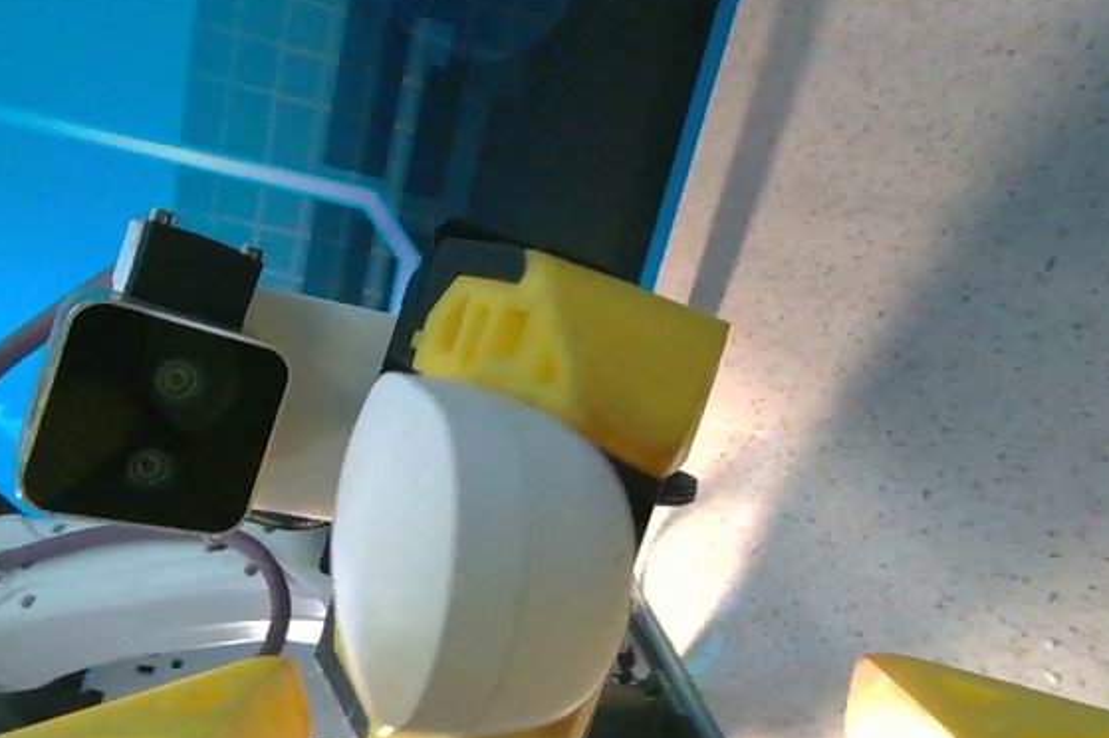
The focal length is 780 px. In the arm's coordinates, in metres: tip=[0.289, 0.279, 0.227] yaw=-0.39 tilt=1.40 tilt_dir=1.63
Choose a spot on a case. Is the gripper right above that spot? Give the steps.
Case: pixel (483, 578)
Where the gripper would land: (575, 695)
Offset right in the picture ≈ 0.016 m (measured in the arm's xy plane; from this camera angle, the point appears left of the landing spot)
Offset up in the picture ≈ 0.006 m
Picture right, in the arm's axes = (cos(yaw), sin(yaw)) = (cos(-0.39), sin(-0.39)) = (0.925, -0.380)
Picture up, in the arm's axes = (-sin(yaw), cos(yaw)) = (0.380, 0.925)
Move = offset right × picture right + offset up × picture up = 0.016 × (0.925, -0.380) + 0.006 × (0.380, 0.925) = (0.017, -0.001) m
Target = tip + move = (0.289, 0.279) + (0.017, -0.001) = (0.306, 0.278) m
Length of the move = √(0.017² + (-0.001)²) = 0.017 m
Lined up (within 0.02 m)? 0.017 < 0.02, so yes
